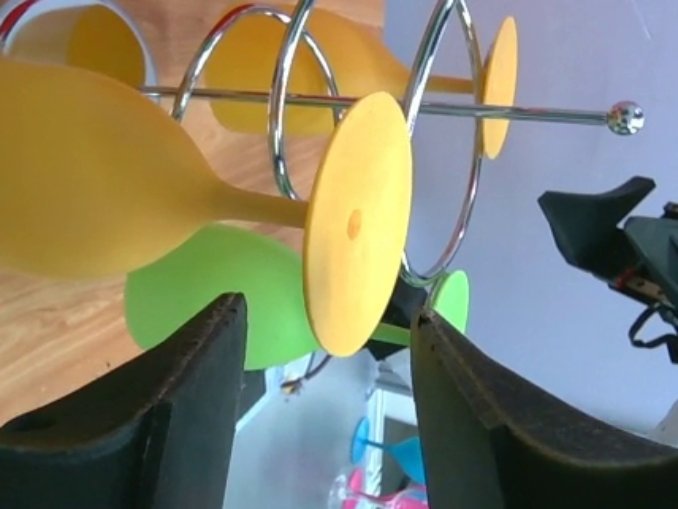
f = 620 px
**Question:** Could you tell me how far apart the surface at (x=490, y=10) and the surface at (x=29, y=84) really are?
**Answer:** roughly 735 millimeters

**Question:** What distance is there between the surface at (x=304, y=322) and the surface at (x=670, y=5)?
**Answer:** roughly 673 millimeters

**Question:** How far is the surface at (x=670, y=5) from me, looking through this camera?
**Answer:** roughly 734 millimeters

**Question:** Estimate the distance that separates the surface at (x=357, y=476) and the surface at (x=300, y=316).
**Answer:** roughly 772 millimeters

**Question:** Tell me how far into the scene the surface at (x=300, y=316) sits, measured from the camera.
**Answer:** roughly 323 millimeters

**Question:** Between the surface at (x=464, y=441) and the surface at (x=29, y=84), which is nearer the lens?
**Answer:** the surface at (x=464, y=441)

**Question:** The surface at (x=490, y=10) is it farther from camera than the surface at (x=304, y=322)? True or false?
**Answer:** true

